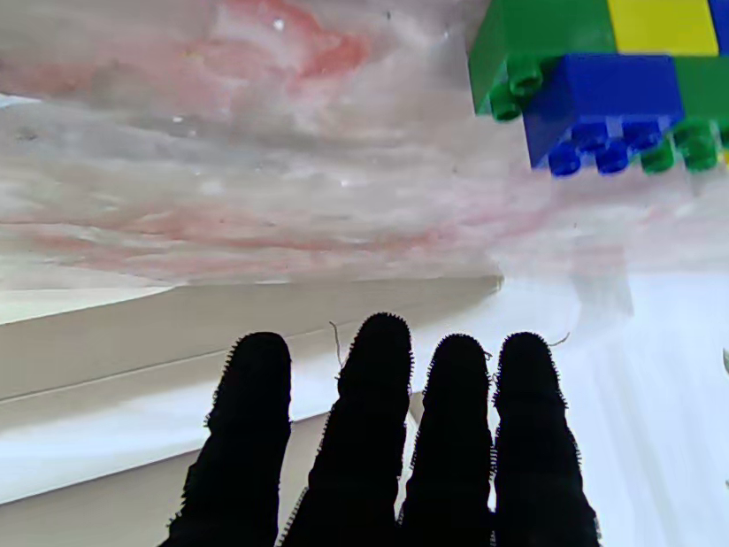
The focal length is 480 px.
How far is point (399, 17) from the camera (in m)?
0.134
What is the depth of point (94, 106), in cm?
15.8
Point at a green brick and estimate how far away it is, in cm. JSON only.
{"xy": [543, 26], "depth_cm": 12.5}
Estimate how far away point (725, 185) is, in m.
0.338
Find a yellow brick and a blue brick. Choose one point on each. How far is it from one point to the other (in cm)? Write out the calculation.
Yellow brick: at (661, 21), depth ~ 13.2 cm
Blue brick: at (602, 111), depth ~ 12.3 cm
Gap across the image ~ 3.5 cm
Depth gap = 13.2 - 12.3 = 0.9 cm
Straight-line distance = sqrt(gap across the image**2 + depth gap**2) = sqrt(3.5**2 + 0.9**2) = 3.6 cm
